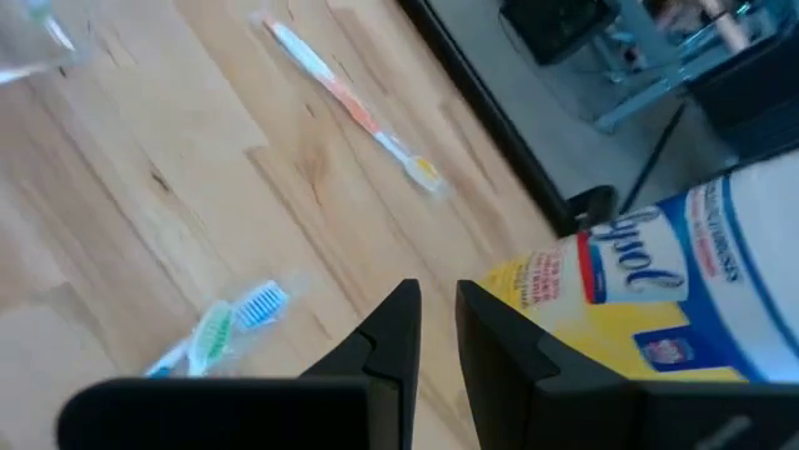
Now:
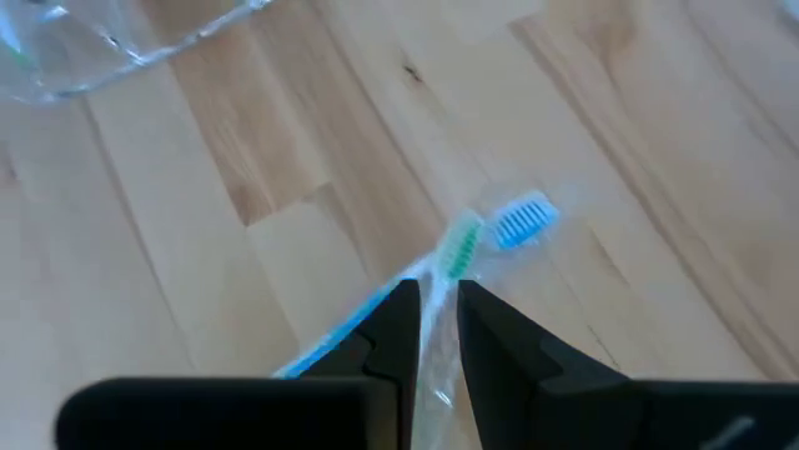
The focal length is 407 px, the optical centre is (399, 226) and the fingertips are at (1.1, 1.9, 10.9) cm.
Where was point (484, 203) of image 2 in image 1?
[230, 293]
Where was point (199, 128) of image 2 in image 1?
out of view
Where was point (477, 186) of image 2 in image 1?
[223, 279]
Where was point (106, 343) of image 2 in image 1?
out of view
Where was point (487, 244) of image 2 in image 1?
[236, 326]
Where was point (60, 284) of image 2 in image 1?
out of view
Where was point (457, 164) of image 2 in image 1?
[205, 261]
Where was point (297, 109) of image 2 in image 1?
[23, 206]
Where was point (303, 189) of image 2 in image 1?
[32, 290]
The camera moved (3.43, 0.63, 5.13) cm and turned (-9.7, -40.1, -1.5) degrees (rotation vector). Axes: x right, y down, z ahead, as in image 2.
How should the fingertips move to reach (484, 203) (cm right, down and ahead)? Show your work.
Same point in image 1: (230, 293)
Lens distortion: small
With the camera's turn undone = (230, 293) rotated by (9.7, 40.1, 1.5) degrees = (528, 219)
Parallax in x = 528 - 484 = 44 px
Pixels from centre = 528 - 399 = 129 px
Depth = (focal length × move right - pixels from centre × move ahead) / parallax = (407 × 3.43 - 129 × 5.13) / 44 = (1396.01 - 661.77) / 44 = 734.24 / 44 = 16.7 cm
Right of the camera = (x - centre x) × depth / focal length = (484 - 399) × 16.7 / 407 = 3.5 cm
Down from the camera = (y - centre y) × depth / focal length = (203 - 226) × 16.7 / 407 = -0.9 cm
Offset = (right, down, depth) - fingertips = (3.5, -0.9, 16.7) - (1.1, 1.9, 10.9) = (2.4, -2.8, 5.8) cm
Would the fingertips close on that exact spot? no
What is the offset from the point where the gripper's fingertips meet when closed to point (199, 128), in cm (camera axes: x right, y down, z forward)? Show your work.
Same point in image 1: out of view, so can't triangulate
Depth by eye ≈ 19.3 cm
Right of the camera = (x - centre x) × depth / focal length = (199 - 399) × 19.3 / 407 = -9.5 cm
Down from the camera = (y - centre y) × depth / focal length = (128 - 226) × 19.3 / 407 = -4.6 cm
Offset = (right, down, depth) - fingertips = (-9.5, -4.6, 19.3) - (1.1, 1.9, 10.9) = (-10.6, -6.5, 8.4) cm
Would the fingertips close on that exact spot? no
